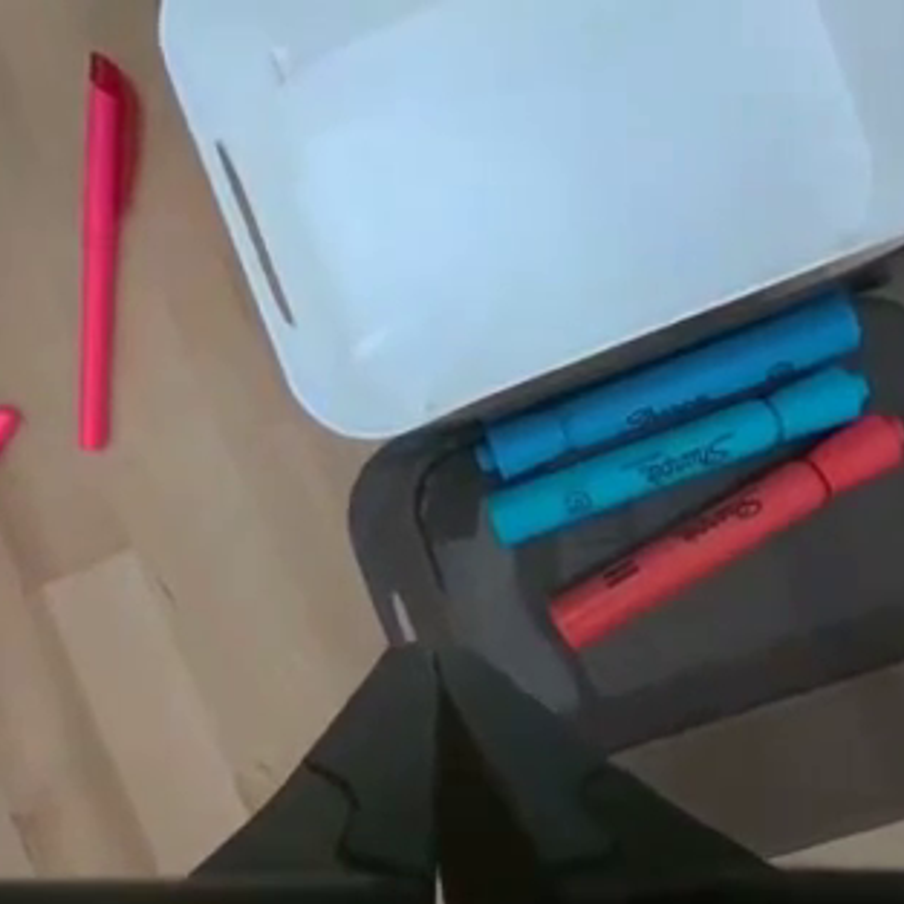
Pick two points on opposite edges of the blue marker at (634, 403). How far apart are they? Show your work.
True size ≈ 12.4 cm
Edges: (479, 463), (857, 319)
Size in pixels = sqrt((857 - 479)^2 + (463 - 319)^2) = 404 px
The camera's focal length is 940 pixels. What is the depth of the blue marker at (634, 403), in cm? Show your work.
Depth = focal length * true size / size in pixels = 940 * 12.4 / 404 = 28.9 cm
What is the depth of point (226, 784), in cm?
35.3
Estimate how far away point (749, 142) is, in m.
0.301
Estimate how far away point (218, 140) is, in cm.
26.5
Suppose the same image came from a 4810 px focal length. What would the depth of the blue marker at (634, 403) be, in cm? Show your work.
Depth = focal length * true size / size in pixels = 4810 * 12.4 / 404 = 147.6 cm
